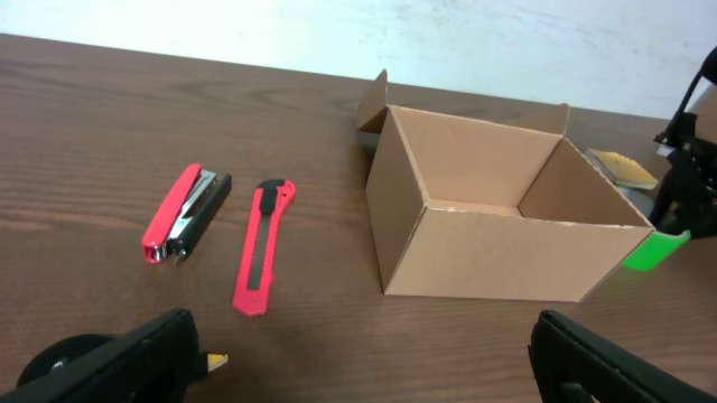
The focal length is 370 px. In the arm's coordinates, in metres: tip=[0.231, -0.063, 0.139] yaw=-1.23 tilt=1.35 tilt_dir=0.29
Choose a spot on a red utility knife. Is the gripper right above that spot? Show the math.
Red utility knife: at (275, 191)
Where the gripper would land: below the image
Gap right in the image ≈ -0.051 m
Gap up in the image ≈ 0.219 m
Image right, in the arm's axes = (cos(yaw), sin(yaw)) = (cos(-1.23), sin(-1.23)) = (0.334, -0.942)
Image up, in the arm's axes = (-sin(yaw), cos(yaw)) = (0.942, 0.334)
Move = gap right × image right + gap up × image up = -0.051 × (0.334, -0.942) + 0.219 × (0.942, 0.334) = (0.189, 0.121) m
New position = tip + move = (0.231, -0.063) + (0.189, 0.121) = (0.420, 0.058) m
Length of the move = √(0.189² + 0.121²) = 0.224 m
Lined up (within 0.02 m)? 0.224 ≥ 0.02, so no
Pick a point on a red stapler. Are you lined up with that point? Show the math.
Red stapler: at (195, 197)
Where the gripper would land: below the image
Gap right in the image ≈ -0.111 m
Gap up in the image ≈ 0.181 m
Image right, in the arm's axes = (cos(yaw), sin(yaw)) = (cos(-1.23), sin(-1.23)) = (0.334, -0.942)
Image up, in the arm's axes = (-sin(yaw), cos(yaw)) = (0.942, 0.334)
Move = gap right × image right + gap up × image up = -0.111 × (0.334, -0.942) + 0.181 × (0.942, 0.334) = (0.133, 0.165) m
New position = tip + move = (0.231, -0.063) + (0.133, 0.165) = (0.364, 0.102) m
Length of the move = √(0.133² + 0.165²) = 0.212 m
Lined up (within 0.02 m)? 0.212 ≥ 0.02, so no
